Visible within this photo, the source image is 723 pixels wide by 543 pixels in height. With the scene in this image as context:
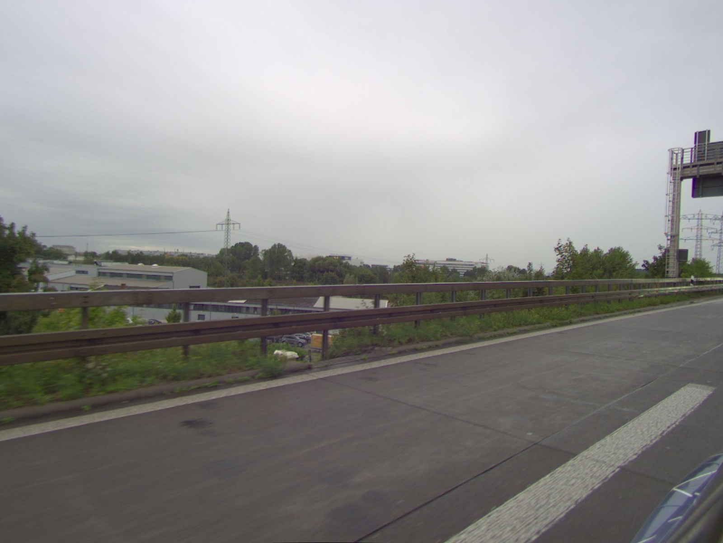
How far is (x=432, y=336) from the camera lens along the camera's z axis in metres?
9.33

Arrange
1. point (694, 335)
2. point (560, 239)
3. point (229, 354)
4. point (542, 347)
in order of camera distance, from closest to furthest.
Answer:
1. point (542, 347)
2. point (694, 335)
3. point (560, 239)
4. point (229, 354)

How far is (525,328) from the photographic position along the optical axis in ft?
37.6

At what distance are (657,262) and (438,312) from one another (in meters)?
42.9

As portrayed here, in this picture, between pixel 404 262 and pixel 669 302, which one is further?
pixel 404 262

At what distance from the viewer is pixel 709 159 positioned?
30.9 m

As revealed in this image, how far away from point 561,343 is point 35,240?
41445 millimetres

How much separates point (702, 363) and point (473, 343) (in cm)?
356

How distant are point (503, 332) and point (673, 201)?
92.3ft

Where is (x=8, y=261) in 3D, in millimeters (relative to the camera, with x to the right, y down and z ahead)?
(-27117, -730, 32478)

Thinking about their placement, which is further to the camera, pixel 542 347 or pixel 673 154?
pixel 673 154

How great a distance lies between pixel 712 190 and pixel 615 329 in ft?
89.4

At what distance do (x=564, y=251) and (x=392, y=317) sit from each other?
2108cm

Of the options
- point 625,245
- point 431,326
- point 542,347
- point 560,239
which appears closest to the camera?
point 542,347

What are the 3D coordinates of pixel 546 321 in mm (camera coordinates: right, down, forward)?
(5002, 1296, 12642)

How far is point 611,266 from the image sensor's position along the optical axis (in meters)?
75.5

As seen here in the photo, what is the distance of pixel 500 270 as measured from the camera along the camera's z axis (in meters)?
75.0

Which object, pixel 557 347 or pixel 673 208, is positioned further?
pixel 673 208

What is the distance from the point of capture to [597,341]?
9.59 metres

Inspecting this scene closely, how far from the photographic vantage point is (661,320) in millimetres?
13803

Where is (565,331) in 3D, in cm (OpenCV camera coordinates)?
(491, 139, 1129)

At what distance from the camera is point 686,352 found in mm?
8538

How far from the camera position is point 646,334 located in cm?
1073
